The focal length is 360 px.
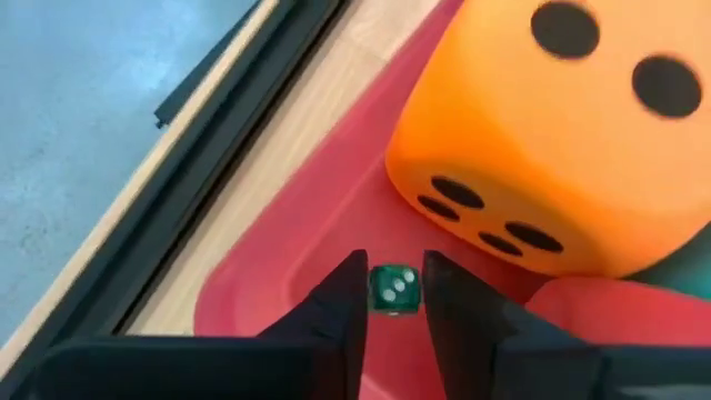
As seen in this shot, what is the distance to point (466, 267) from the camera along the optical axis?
0.154m

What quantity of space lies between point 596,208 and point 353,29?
13.4cm

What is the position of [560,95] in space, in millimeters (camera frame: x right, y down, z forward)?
(45, -24, 80)

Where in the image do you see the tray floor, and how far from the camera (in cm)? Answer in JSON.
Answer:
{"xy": [300, 256], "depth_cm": 15.0}

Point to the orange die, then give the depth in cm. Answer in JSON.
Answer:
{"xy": [554, 133], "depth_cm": 7.8}

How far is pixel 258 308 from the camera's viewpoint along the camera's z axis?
14.6cm

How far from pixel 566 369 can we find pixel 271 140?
140 millimetres

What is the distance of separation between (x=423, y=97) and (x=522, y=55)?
25 mm

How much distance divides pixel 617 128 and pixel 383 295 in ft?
0.220

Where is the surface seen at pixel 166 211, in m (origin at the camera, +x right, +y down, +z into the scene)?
(-0.079, 0.003, 0.147)

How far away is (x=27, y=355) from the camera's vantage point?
0.136m

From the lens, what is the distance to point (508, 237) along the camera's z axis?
112 mm

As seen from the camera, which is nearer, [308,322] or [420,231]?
[308,322]

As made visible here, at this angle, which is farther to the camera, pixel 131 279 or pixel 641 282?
pixel 131 279

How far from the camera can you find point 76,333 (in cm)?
13.8

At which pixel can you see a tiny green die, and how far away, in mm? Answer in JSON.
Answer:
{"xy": [391, 292], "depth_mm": 96}

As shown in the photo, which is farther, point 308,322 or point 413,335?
point 413,335

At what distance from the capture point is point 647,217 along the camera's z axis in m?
0.077

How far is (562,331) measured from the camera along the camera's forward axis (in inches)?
2.41

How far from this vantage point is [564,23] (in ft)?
0.270
